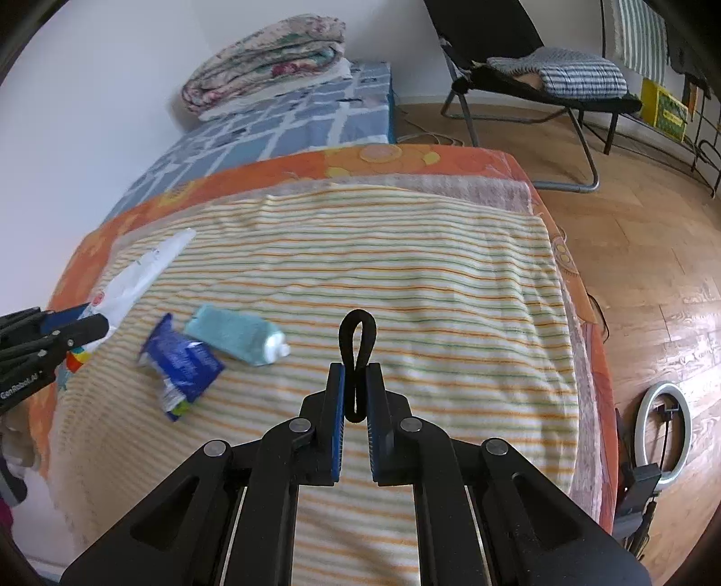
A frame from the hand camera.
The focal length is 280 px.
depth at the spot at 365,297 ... 8.1 inches.
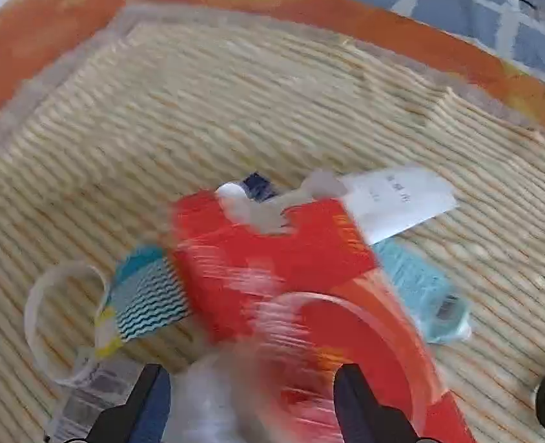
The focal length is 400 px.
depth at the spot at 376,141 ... 10.1 inches.
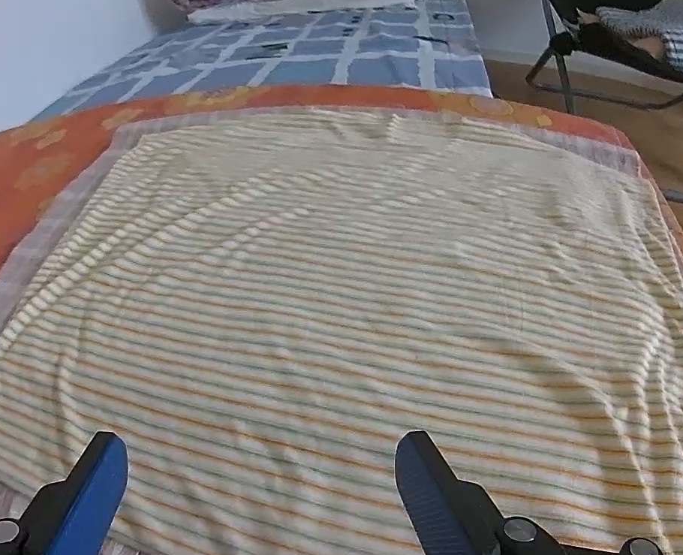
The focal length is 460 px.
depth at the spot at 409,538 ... 7.9 inches.
